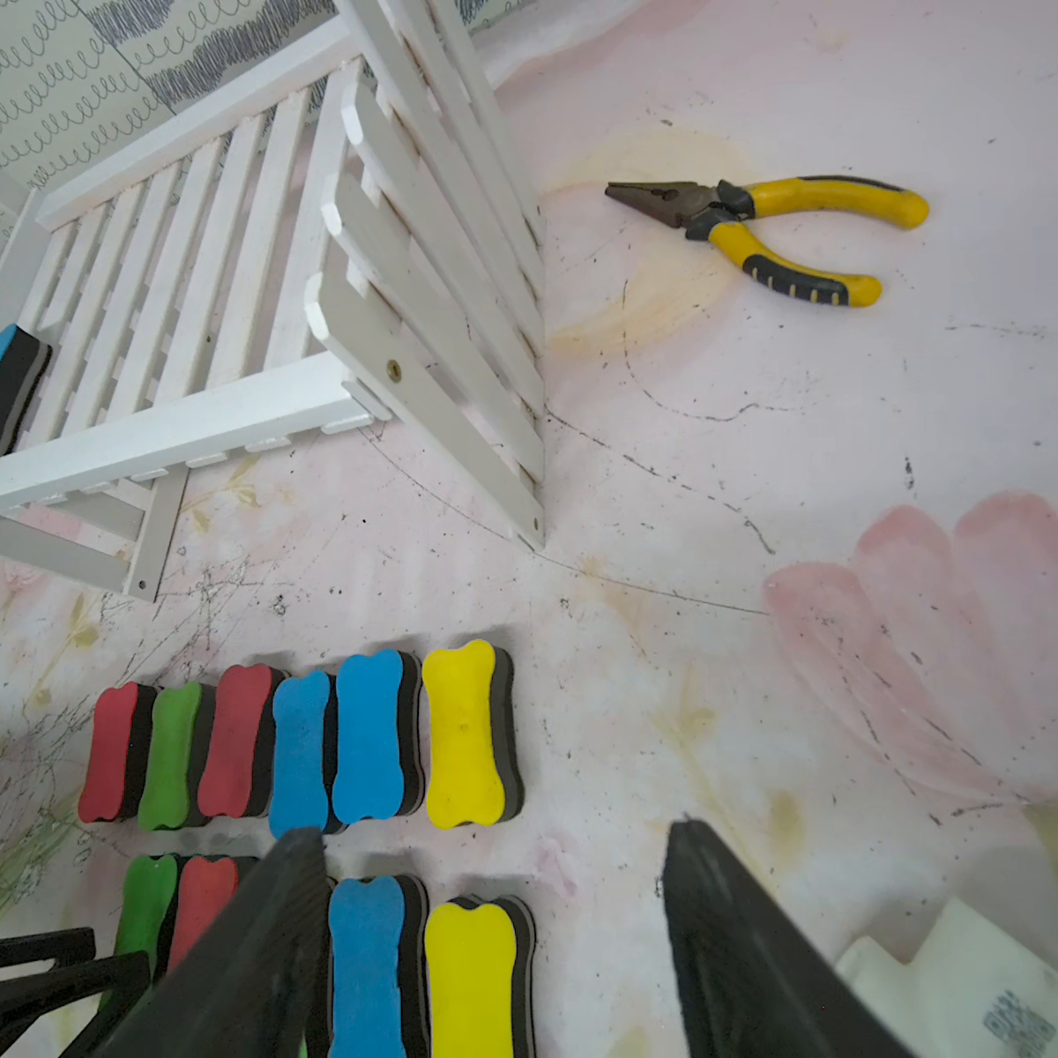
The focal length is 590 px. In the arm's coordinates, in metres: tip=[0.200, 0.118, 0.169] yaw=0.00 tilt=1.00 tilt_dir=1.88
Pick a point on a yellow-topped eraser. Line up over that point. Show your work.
Yellow-topped eraser: at (470, 677)
Spot straight below the gripper: (671, 847)
Offset right in the picture: about -0.075 m
Offset up in the picture: about 0.062 m
Picture right, in the arm's axes = (cos(yaw), sin(yaw)) = (cos(0.00), sin(0.00)) = (1.000, 0.000)
Picture up, in the arm's axes = (-sin(yaw), cos(yaw)) = (0.000, 1.000)
Move = offset right * picture right + offset up * picture up = -0.075 * (1.000, 0.000) + 0.062 * (0.000, 1.000) = (-0.075, 0.062) m
Goal = tip + move = (0.200, 0.118) + (-0.075, 0.062) = (0.125, 0.180) m
Length of the move = sqrt((-0.075)^2 + 0.062^2) = 0.097 m
Lined up before the move (within 0.02 m)? 0.097 >= 0.02, so no
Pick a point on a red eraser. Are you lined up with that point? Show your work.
Red eraser: at (111, 795)
Spot straight below the gripper: (671, 847)
Offset right in the picture: about -0.304 m
Offset up in the picture: about 0.021 m
Picture right, in the arm's axes = (cos(yaw), sin(yaw)) = (cos(0.00), sin(0.00)) = (1.000, 0.000)
Picture up, in the arm's axes = (-sin(yaw), cos(yaw)) = (0.000, 1.000)
Move = offset right * picture right + offset up * picture up = -0.304 * (1.000, 0.000) + 0.021 * (0.000, 1.000) = (-0.304, 0.021) m
Goal = tip + move = (0.200, 0.118) + (-0.304, 0.021) = (-0.104, 0.139) m
Length of the move = sqrt((-0.304)^2 + 0.021^2) = 0.305 m
Lined up (within 0.02 m)? 0.305 >= 0.02, so no
